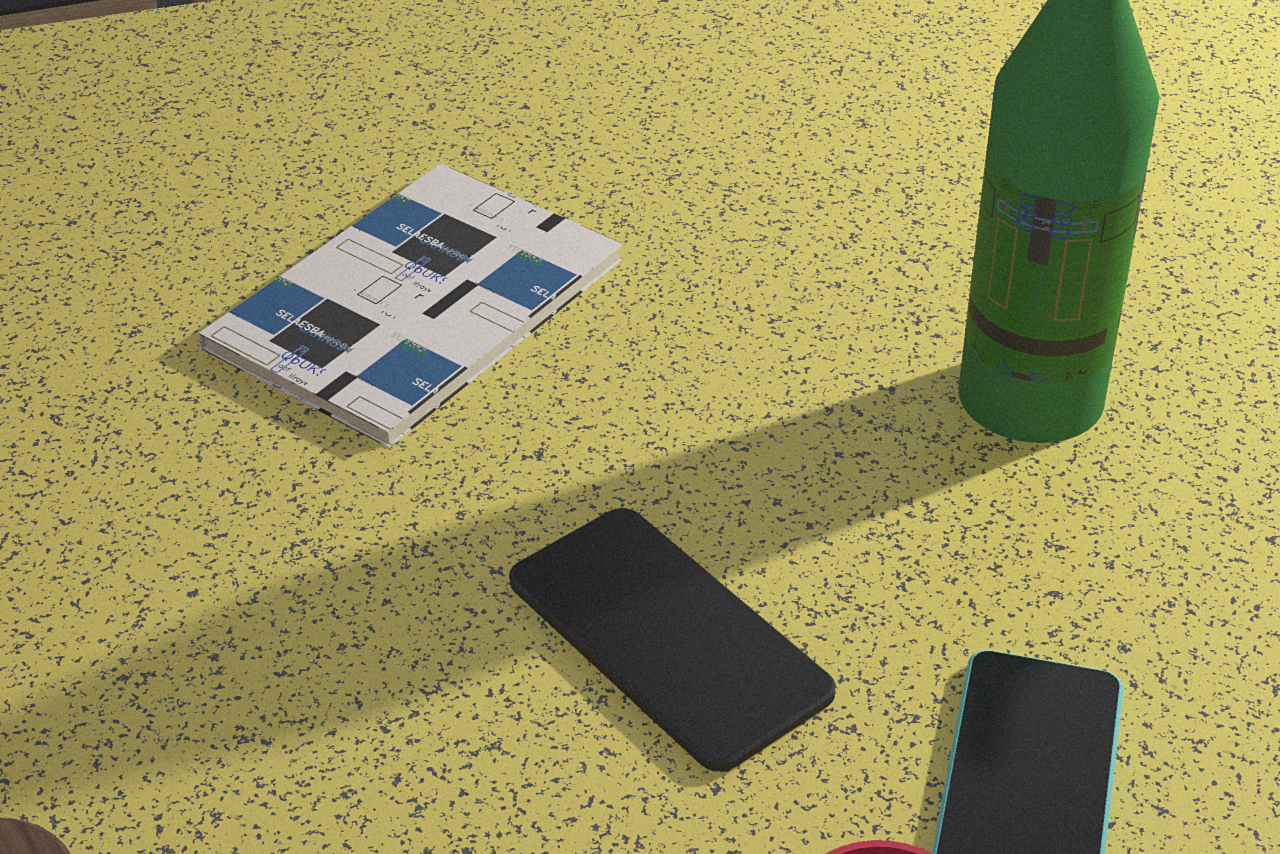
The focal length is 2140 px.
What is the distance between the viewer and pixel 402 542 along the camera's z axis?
1040 mm

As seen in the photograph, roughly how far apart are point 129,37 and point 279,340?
1.179ft

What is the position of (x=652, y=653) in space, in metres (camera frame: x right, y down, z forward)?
(0.006, 0.103, 0.973)

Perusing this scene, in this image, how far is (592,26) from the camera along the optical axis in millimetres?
1402

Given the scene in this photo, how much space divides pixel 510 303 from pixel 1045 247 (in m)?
0.30

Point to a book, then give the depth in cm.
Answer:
[411, 302], 116.4 cm

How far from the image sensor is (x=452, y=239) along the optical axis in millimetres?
1207

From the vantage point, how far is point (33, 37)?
139.7cm

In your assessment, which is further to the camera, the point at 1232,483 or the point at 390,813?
the point at 1232,483

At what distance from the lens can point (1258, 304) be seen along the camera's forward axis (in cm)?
117.6

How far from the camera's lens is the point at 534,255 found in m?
1.20

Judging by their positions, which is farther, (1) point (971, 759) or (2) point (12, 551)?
(2) point (12, 551)

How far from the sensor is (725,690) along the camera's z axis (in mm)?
955

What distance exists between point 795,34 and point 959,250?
250 millimetres

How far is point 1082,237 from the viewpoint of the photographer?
3.301 ft

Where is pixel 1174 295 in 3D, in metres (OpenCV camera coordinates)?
(0.295, -0.073, 1.182)

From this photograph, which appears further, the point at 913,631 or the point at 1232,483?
the point at 1232,483

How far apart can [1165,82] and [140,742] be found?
0.77 m
